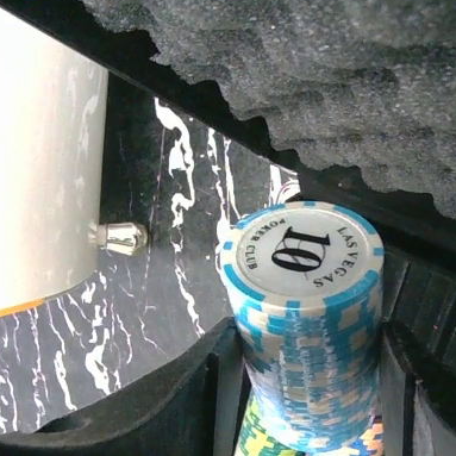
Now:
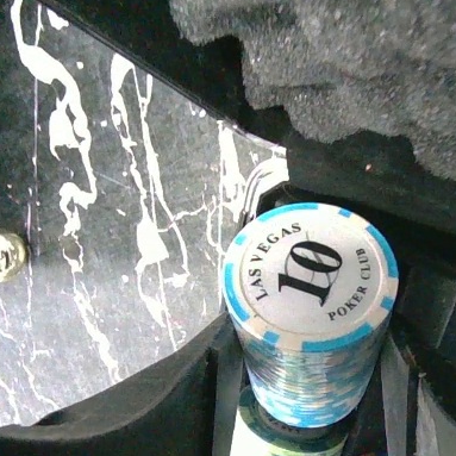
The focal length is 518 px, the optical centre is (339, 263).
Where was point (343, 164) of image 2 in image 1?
[328, 183]
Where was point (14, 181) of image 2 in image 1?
[145, 191]
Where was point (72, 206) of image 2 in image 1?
[178, 208]
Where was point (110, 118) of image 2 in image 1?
[206, 152]
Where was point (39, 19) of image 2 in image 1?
hidden
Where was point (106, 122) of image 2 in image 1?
[203, 154]
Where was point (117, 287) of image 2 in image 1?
[202, 263]
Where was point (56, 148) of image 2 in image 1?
[172, 170]
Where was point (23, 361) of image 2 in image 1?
[138, 313]
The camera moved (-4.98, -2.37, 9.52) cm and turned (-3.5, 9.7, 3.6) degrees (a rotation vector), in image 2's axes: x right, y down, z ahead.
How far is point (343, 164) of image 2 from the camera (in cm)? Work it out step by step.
In image 1: (328, 183)
Lens distortion: small
With the camera's turn undone = (328, 183) rotated by (3.5, -9.7, -3.6) degrees = (232, 152)
Disparity in x = 232 - 343 = -111 px
Pixels from centre = 232 - 339 = -107 px
Depth = (focal length * move right - pixels from centre * move ahead) / disparity = (518 * (-4.98) - (-107) * 9.52) / (-111) = (-2579.64 - (-1018.64)) / (-111) = -1561 / (-111) = 14.1 cm
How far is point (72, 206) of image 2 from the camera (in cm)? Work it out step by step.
In image 1: (178, 208)
Lens distortion: small
With the camera's turn undone = (178, 208) rotated by (3.5, -9.7, -3.6) degrees = (69, 185)
Disparity in y = 185 - 206 = -21 px
Pixels from centre = 185 - 263 = -78 px
Depth = (focal length * move down - pixels from centre * move ahead) / disparity = (518 * (-2.37) - (-78) * 9.52) / (-21) = (-1227.66 - (-742.56)) / (-21) = -485.1 / (-21) = 23.1 cm
